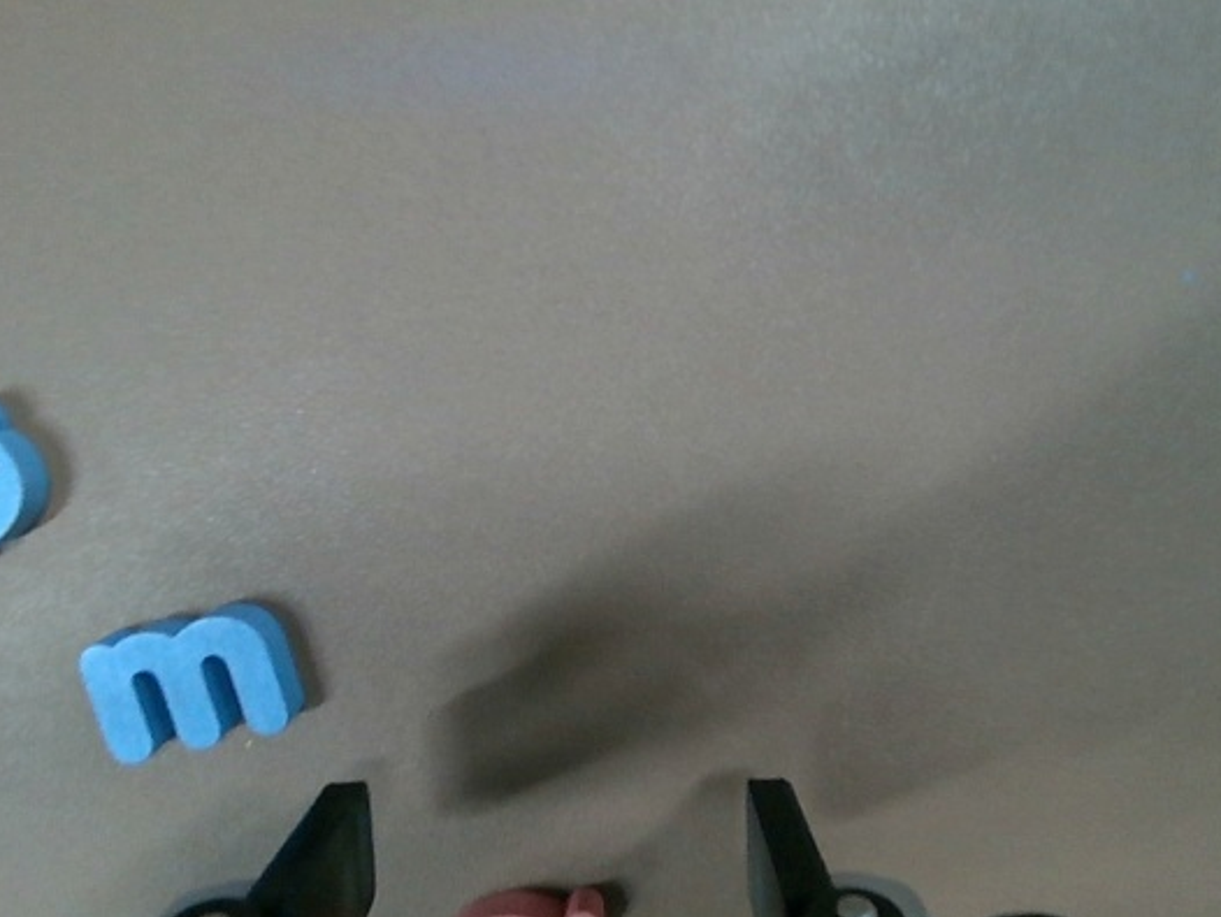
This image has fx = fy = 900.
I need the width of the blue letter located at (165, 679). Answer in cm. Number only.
2.4
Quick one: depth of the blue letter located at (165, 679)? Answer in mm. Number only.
163
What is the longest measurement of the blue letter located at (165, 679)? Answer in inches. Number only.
1.5
